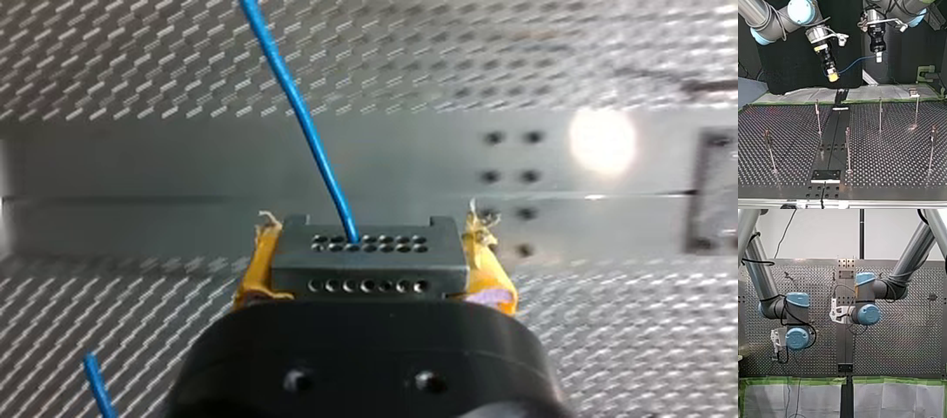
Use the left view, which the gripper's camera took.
Tell me how far into the scene the spot at (232, 130) sits, measured from the camera.
A: 42 centimetres
B: 76 centimetres
-> A: 42 centimetres
In this picture, how far from the camera is the dark drilled connector seen at (366, 265)?
A: 16 centimetres
B: 22 centimetres
C: 11 centimetres
-> C: 11 centimetres
Now find how far the dark drilled connector seen at (366, 265) is from the spot at (690, 267).
A: 41 centimetres
B: 78 centimetres
-> A: 41 centimetres
Tell me how far it is between the spot at (232, 130) and the spot at (730, 103).
A: 38 centimetres
B: 23 centimetres
C: 64 centimetres
-> A: 38 centimetres
Would the spot at (690, 267) be more than 20 centimetres from the camera in this shot?
A: No
B: Yes
-> B: Yes
distance from camera to the spot at (72, 397)?
A: 47 centimetres
B: 105 centimetres
C: 71 centimetres
D: 157 centimetres
-> A: 47 centimetres
please estimate depth for the spot at (730, 103)
A: 28 centimetres
B: 40 centimetres
-> B: 40 centimetres
